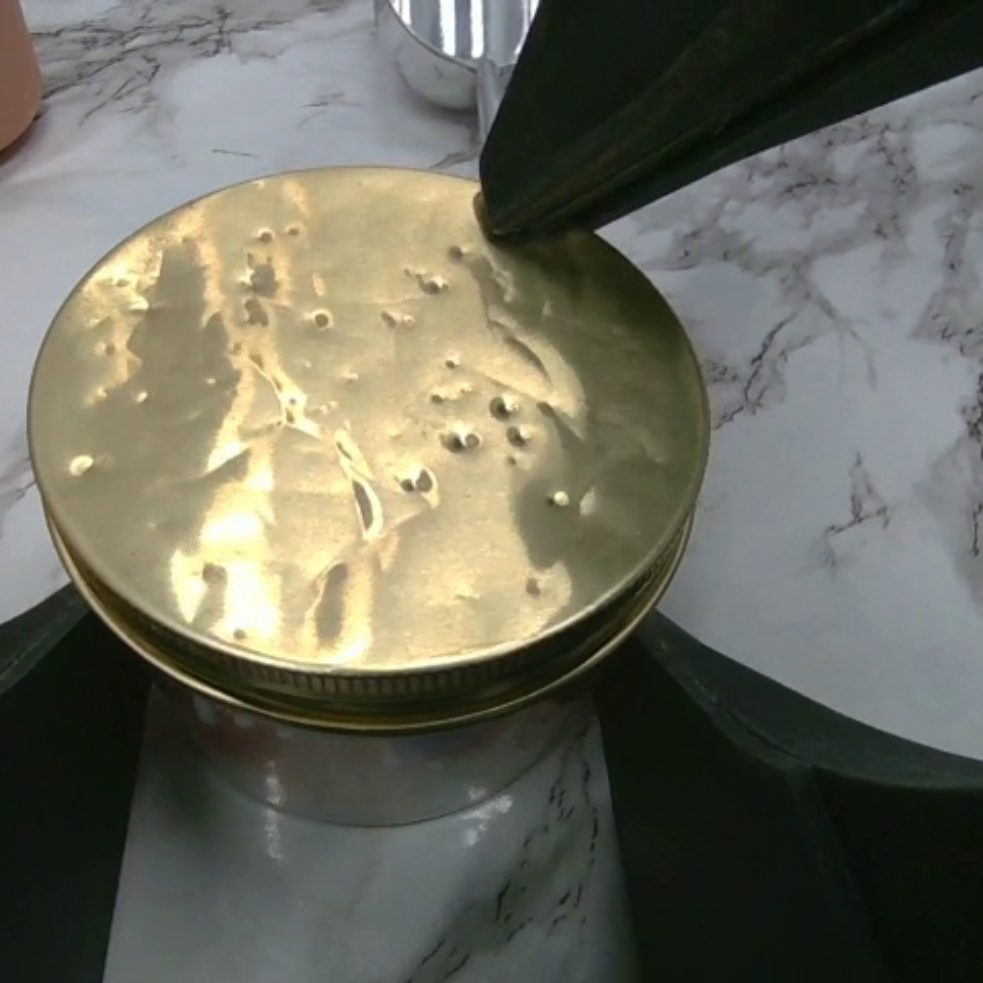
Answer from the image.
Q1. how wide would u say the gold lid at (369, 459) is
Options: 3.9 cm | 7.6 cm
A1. 7.6 cm

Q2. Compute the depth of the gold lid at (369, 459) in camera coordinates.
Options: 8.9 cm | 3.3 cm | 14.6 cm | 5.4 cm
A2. 8.9 cm

